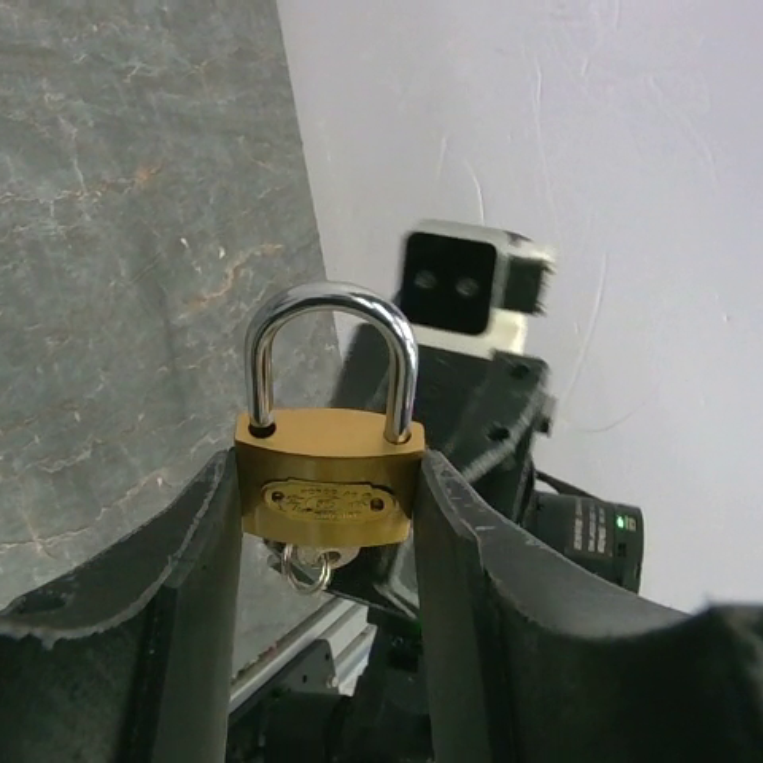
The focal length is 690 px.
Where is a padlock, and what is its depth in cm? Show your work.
Pixel: (328, 460)
Opposite edges: (236, 434), (423, 434)
Size in pixels = 423 - 236 = 187 px
True size ~ 3.8 cm
Distance from the camera = focal length * true size / size in pixels = 690 * 3.8 / 187 = 14.0 cm
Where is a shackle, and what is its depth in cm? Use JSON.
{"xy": [342, 298], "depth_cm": 12.1}
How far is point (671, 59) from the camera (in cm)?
62.0
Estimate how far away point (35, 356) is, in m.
0.390
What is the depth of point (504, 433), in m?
0.231
